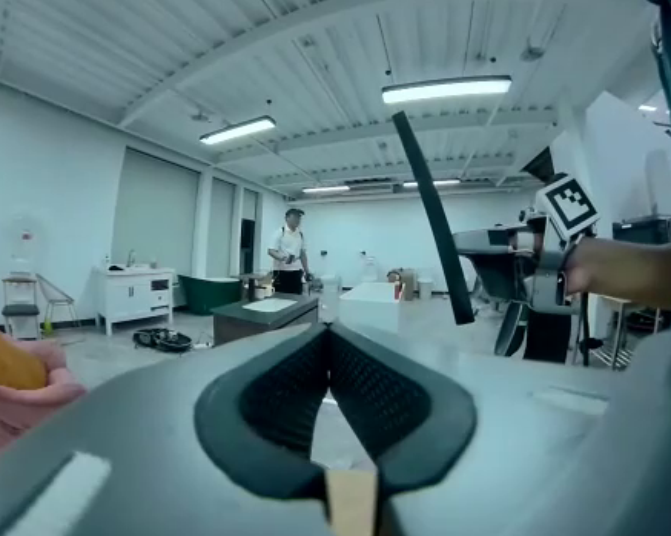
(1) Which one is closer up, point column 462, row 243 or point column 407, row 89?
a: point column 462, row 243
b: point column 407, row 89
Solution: a: point column 462, row 243
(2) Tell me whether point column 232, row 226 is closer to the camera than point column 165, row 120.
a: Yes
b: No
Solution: b: No
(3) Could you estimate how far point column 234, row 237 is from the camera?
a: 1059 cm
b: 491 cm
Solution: b: 491 cm
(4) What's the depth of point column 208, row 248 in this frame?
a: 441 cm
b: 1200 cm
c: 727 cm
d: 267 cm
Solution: a: 441 cm
